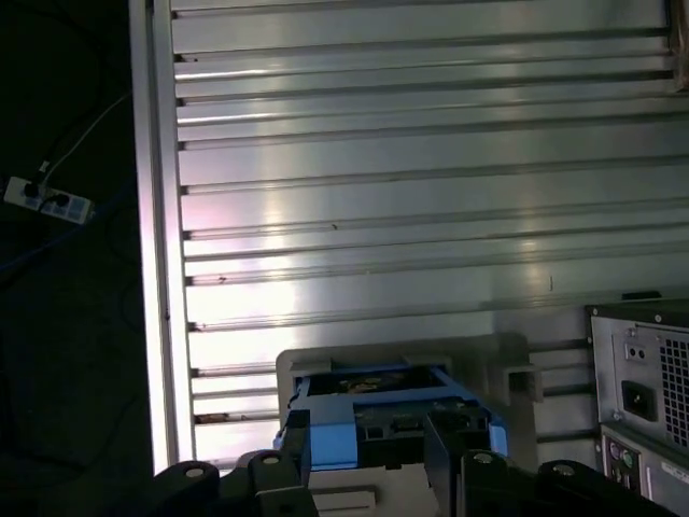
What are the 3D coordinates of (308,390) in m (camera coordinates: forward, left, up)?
(0.286, 0.023, -0.084)

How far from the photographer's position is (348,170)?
377 millimetres

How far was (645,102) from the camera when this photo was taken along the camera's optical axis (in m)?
0.38

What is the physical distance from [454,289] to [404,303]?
4.6cm

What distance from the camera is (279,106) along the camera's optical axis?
0.38 metres

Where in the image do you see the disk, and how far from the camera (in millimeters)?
(371, 414), 230 millimeters

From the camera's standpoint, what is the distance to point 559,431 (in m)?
0.37

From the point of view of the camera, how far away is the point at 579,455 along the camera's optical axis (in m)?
0.37

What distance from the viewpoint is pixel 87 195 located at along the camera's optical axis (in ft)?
3.89

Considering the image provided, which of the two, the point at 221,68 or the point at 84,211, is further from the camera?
the point at 84,211

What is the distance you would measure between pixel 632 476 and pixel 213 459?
337mm

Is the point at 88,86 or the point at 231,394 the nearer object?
the point at 231,394

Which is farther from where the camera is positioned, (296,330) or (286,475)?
(296,330)

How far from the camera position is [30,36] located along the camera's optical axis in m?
1.21

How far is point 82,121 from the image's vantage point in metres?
1.20

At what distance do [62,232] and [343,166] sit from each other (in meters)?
1.11

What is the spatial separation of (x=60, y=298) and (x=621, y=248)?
51.28 inches

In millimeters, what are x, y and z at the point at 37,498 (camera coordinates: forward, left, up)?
(1155, 836, -638)
